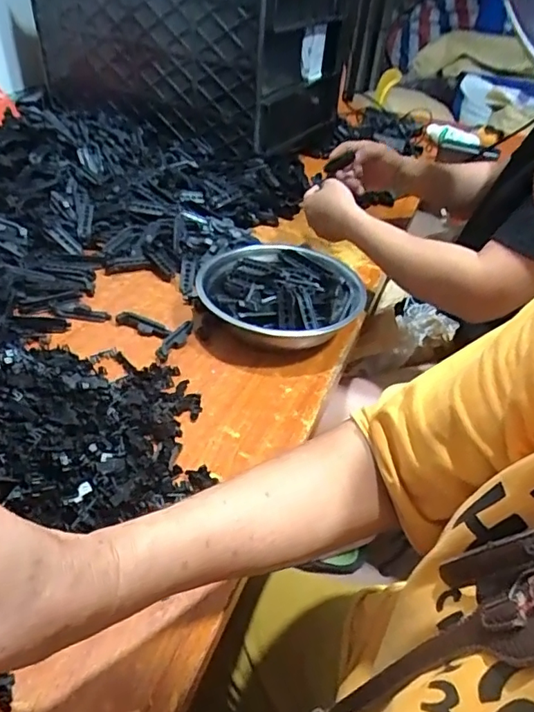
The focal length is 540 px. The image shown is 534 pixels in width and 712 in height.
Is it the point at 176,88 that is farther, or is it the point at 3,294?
the point at 176,88

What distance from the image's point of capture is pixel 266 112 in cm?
106.5

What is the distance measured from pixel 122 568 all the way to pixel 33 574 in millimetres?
44

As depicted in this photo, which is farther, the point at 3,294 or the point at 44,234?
the point at 44,234

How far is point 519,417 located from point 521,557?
69 mm

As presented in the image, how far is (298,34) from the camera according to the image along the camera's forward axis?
1.08 m

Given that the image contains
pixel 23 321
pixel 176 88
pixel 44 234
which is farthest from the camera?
pixel 176 88

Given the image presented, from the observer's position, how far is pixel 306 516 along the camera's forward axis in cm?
33.7

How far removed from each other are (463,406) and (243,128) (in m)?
0.97

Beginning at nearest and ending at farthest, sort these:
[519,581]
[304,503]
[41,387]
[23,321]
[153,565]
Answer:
[519,581] → [153,565] → [304,503] → [41,387] → [23,321]

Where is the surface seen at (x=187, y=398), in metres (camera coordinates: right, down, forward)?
(-0.084, 0.045, 0.571)

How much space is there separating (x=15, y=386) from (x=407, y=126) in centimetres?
120.6

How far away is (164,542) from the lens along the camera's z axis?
0.934 feet

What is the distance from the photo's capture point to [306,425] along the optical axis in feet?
1.85

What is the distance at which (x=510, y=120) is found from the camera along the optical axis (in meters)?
2.29

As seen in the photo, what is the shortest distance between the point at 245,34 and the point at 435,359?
0.68m

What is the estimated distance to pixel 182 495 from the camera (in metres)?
0.47

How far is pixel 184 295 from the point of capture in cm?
73.5

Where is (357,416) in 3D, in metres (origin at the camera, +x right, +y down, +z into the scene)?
(0.066, 0.044, 0.389)

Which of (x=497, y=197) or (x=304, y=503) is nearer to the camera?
(x=304, y=503)

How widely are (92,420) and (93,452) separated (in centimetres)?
4.3

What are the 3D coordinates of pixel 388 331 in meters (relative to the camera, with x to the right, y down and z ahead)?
(0.180, -0.036, 0.795)

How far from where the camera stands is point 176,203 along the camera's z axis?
0.88m
